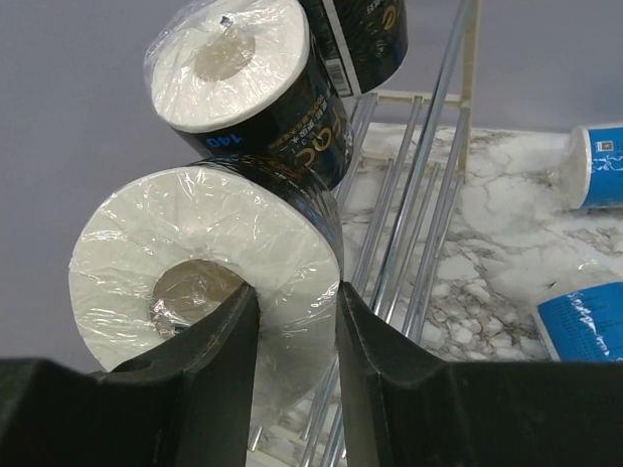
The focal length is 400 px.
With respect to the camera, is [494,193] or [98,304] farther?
[494,193]

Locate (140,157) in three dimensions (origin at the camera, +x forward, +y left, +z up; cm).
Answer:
(39.8, 17.3, 7.7)

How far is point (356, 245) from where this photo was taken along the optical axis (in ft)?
2.137

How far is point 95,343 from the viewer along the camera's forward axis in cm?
14.5

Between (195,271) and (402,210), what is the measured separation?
0.167 m

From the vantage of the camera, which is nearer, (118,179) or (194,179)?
(194,179)

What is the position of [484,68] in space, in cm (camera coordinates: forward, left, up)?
(55.8, -24.6, 23.4)

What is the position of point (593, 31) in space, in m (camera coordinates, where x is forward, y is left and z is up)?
(0.463, -0.333, 0.238)

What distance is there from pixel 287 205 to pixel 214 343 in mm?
58

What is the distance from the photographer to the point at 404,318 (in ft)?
1.883

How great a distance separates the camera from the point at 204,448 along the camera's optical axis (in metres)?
0.063

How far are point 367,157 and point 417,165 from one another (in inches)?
16.91

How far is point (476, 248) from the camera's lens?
589mm

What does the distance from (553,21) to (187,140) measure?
47.5 centimetres

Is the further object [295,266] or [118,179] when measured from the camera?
[118,179]

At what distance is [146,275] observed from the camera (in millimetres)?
138

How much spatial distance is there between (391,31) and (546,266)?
1.419 ft

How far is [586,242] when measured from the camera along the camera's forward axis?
54.5 centimetres

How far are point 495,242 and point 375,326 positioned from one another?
552mm

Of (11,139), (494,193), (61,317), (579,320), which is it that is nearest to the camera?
(11,139)

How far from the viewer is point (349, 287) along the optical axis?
133 millimetres

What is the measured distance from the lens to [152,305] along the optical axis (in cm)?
14.2

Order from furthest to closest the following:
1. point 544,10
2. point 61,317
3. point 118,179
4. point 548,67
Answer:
point 548,67 → point 544,10 → point 118,179 → point 61,317
